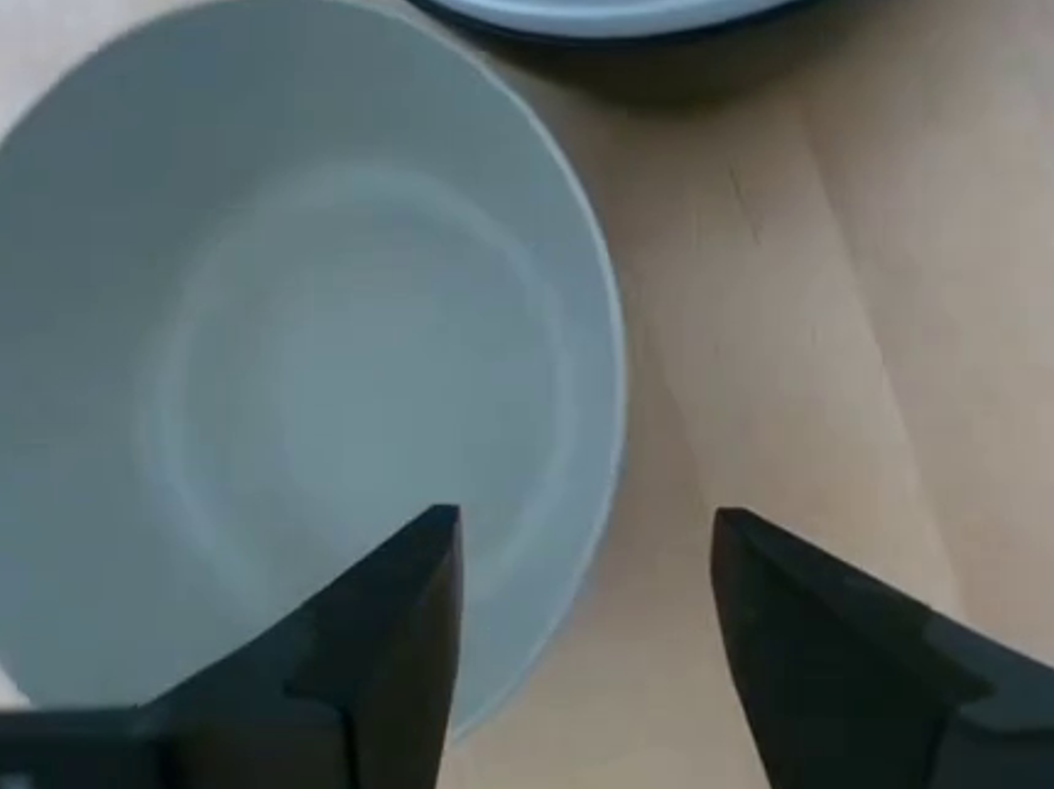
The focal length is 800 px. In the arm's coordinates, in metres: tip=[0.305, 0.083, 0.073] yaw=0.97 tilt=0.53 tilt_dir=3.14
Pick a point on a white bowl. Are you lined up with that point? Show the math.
White bowl: at (275, 317)
Where the gripper would land: (685, 522)
Error right in the image ≈ -0.103 m
Error up in the image ≈ 0.052 m
Image right, in the arm's axes = (cos(yaw), sin(yaw)) = (cos(0.97), sin(0.97)) = (0.565, 0.825)
Image up, in the arm's axes = (-sin(yaw), cos(yaw)) = (-0.825, 0.565)
Move = error right * image right + error up * image up = -0.103 * (0.565, 0.825) + 0.052 * (-0.825, 0.565) = (-0.101, -0.056) m
Goal = tip + move = (0.305, 0.083) + (-0.101, -0.056) = (0.204, 0.027) m
Length of the move = sqrt((-0.101)^2 + (-0.056)^2) = 0.115 m
Lined up (within 0.02 m)? 0.115 >= 0.02, so no
